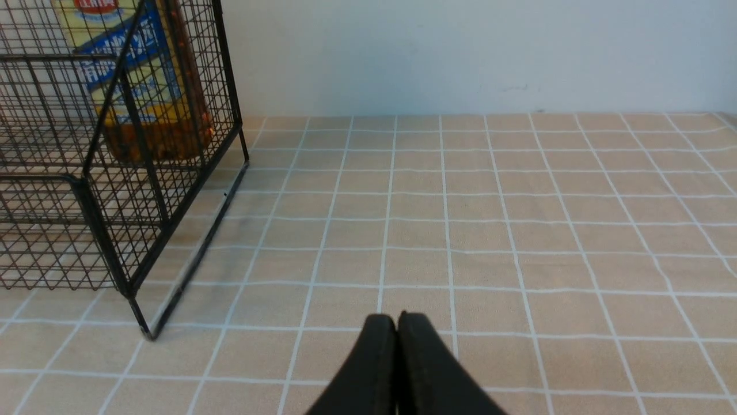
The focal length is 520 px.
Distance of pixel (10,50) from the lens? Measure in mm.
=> Around 552 millimeters
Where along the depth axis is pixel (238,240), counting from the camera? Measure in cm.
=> Around 42.8 centimeters
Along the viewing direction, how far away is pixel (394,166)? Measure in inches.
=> Around 20.6 inches
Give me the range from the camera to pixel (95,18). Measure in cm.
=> Around 36.5 centimeters
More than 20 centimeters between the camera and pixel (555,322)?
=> Yes
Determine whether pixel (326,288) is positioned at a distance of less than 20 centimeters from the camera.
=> No
